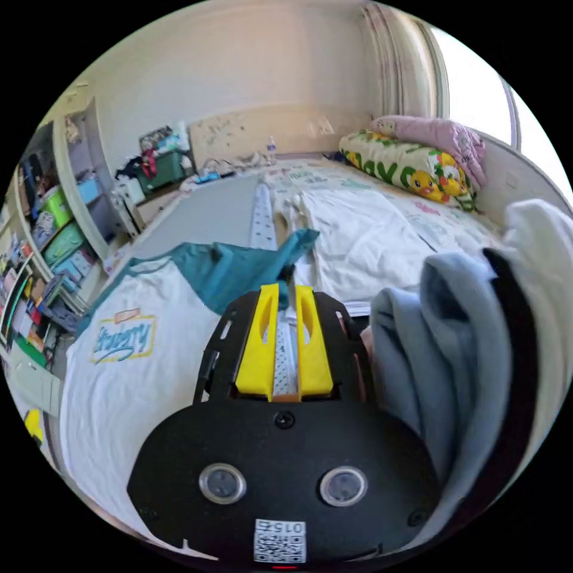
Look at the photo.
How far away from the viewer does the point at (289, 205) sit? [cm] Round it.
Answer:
57 cm
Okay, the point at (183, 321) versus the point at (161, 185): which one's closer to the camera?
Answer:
The point at (183, 321)
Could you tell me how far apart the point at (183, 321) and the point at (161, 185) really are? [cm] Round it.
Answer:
235 cm
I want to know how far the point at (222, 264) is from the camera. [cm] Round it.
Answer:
42 cm
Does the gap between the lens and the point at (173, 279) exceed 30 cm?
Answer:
Yes
